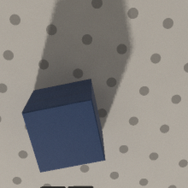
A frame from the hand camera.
Between the block at (64, 125) and the spot at (179, 138), the one more in the foreground is the block at (64, 125).
The picture puts the spot at (145, 115) at a depth of 173mm.
The range from the camera to the spot at (62, 114) is 136mm.
Of the spot at (73, 159) and the spot at (102, 124), the one sitting further away is the spot at (102, 124).
The scene depth at the spot at (172, 47) is 160mm.
